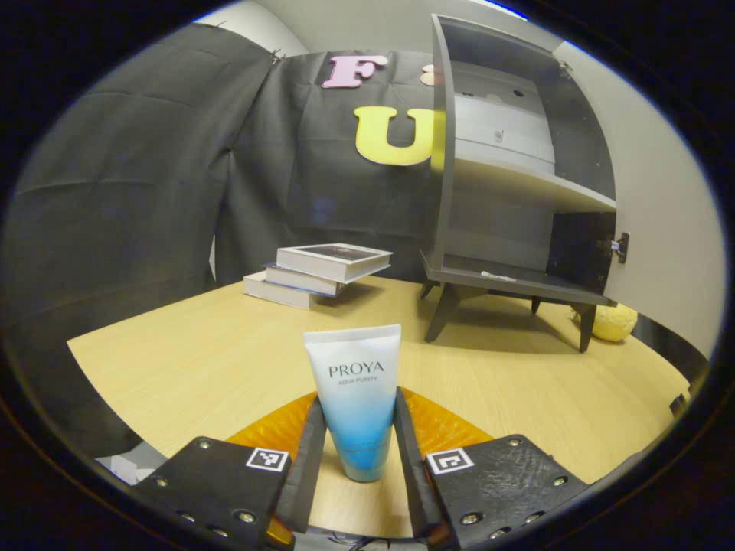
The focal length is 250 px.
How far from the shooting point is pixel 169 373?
214mm

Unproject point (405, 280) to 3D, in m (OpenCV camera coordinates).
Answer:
(0.141, 0.021, 0.898)

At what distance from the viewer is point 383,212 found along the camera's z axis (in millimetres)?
852

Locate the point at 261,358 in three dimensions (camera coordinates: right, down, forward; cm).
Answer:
(-15.2, 13.6, 31.0)

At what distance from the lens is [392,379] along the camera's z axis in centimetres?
11.6

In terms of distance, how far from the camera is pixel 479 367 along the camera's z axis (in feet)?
1.125

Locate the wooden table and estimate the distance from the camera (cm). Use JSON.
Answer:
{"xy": [200, 367], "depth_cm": 25.0}

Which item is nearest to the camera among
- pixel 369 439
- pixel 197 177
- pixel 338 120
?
pixel 369 439

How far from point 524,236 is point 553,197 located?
0.713ft

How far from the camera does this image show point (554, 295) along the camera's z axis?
0.335 meters

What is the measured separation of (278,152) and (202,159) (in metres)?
0.319

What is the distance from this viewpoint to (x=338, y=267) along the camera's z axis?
0.466m

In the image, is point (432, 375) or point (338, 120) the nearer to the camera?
point (432, 375)

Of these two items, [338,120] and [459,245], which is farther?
[338,120]

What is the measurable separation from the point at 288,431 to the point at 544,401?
13.97 inches

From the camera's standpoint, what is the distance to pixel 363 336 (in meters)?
0.112

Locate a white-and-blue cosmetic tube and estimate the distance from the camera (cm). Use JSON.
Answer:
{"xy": [354, 398], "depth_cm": 10.9}

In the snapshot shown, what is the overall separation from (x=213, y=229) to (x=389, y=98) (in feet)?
3.155

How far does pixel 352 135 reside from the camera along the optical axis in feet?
2.673

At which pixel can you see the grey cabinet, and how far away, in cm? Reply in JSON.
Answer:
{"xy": [522, 184], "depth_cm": 36.5}
